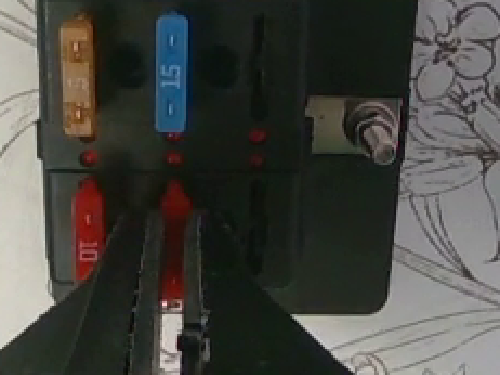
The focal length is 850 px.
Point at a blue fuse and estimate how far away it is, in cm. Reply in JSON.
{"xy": [172, 27], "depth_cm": 13.9}
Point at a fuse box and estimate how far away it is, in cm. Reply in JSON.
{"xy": [226, 35], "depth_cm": 14.6}
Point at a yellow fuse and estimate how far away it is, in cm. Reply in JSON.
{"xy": [76, 31], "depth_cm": 13.9}
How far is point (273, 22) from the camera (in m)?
0.15
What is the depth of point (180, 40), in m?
0.14
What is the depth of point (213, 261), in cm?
11.4
